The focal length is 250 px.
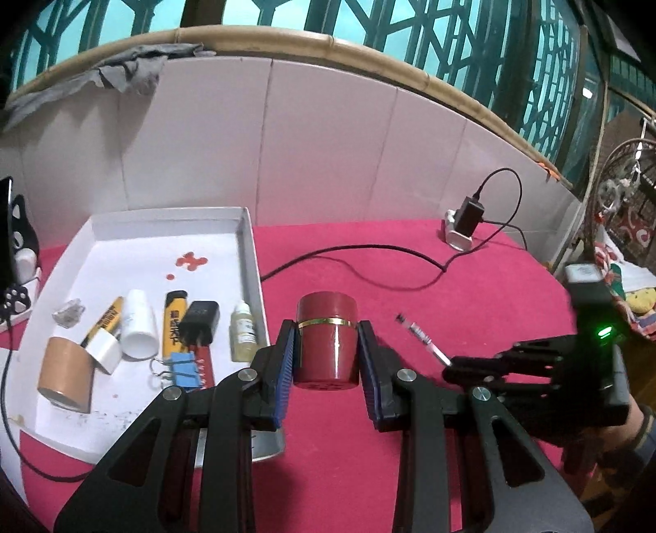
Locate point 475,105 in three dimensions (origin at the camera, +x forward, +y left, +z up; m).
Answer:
(0.421, -0.354, 0.383)

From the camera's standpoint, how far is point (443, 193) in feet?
1.63

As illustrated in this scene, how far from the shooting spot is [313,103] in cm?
29.0

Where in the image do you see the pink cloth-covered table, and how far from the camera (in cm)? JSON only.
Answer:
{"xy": [472, 287], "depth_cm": 35.9}

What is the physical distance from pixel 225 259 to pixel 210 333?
0.437ft

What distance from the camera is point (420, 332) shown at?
0.23 meters

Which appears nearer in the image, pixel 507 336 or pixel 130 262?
pixel 130 262

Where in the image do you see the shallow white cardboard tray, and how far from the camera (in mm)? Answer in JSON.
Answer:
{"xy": [250, 254], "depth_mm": 272}

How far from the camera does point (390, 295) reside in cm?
31.4

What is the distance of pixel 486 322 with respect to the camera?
301mm

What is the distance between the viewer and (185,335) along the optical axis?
182 mm

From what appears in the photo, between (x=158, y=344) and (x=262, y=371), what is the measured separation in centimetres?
15.4

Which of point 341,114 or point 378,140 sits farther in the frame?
point 378,140

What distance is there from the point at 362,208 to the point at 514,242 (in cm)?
47.8

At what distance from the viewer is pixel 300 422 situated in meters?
0.18

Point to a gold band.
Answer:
(328, 321)

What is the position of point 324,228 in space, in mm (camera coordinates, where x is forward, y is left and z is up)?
(411, 0, 66)

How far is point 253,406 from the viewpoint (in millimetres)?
69

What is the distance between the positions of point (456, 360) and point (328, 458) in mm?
144

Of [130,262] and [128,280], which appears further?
[130,262]
